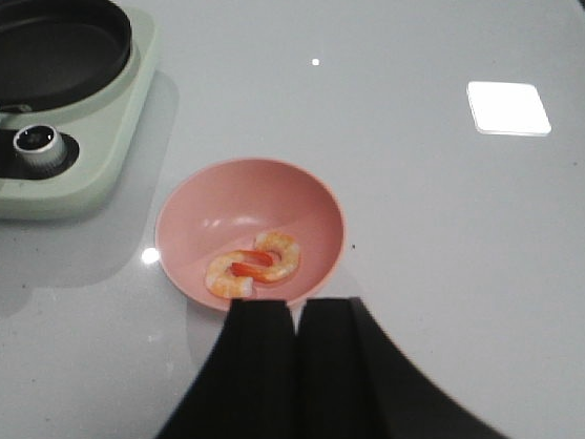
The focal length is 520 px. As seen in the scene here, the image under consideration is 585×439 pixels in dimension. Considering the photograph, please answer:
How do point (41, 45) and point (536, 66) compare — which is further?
point (536, 66)

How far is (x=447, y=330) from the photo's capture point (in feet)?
1.294

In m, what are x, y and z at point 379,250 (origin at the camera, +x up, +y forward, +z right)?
(-0.026, 0.433, 0.073)

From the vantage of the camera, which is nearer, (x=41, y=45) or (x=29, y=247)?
(x=29, y=247)

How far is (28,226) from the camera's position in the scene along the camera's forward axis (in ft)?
1.418

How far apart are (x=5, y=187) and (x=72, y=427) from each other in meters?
0.177

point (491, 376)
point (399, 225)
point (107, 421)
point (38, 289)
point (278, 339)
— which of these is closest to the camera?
point (278, 339)

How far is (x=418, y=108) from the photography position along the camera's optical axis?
540 mm

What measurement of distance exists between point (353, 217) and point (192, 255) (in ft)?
0.473

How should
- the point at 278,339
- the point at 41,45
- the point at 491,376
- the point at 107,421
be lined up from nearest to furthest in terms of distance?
1. the point at 278,339
2. the point at 107,421
3. the point at 491,376
4. the point at 41,45

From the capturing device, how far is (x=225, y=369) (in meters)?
0.090

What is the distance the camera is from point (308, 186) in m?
0.404

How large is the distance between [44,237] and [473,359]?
34.8 centimetres

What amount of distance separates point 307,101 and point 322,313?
0.454 metres

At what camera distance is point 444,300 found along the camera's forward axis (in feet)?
1.340

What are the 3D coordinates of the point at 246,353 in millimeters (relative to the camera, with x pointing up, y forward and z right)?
(-24, 94, -8)

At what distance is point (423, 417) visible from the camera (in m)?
0.077

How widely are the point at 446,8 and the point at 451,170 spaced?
0.915ft

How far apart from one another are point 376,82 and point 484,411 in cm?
34.7

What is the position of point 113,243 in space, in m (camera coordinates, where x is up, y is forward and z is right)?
(-0.019, 0.428, -0.147)

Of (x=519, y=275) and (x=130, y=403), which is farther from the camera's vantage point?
(x=519, y=275)

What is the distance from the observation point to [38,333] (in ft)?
1.249

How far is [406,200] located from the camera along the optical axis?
46.6 centimetres
